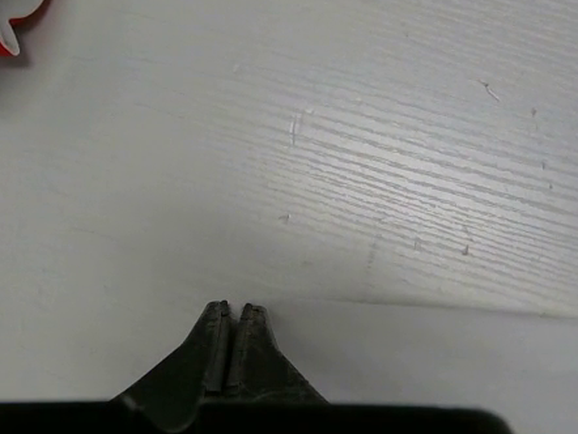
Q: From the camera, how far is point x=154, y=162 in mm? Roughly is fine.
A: 207
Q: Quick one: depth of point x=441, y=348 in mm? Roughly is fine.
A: 189
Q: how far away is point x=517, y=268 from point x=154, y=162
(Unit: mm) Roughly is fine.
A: 143
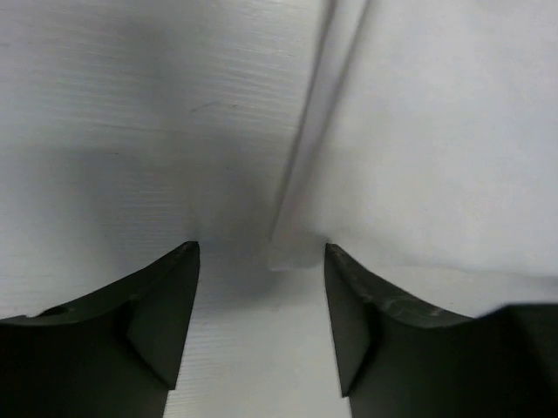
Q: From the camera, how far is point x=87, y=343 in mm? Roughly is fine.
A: 62
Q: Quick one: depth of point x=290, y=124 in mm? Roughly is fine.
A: 132
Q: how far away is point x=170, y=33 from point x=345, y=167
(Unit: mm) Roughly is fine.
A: 85
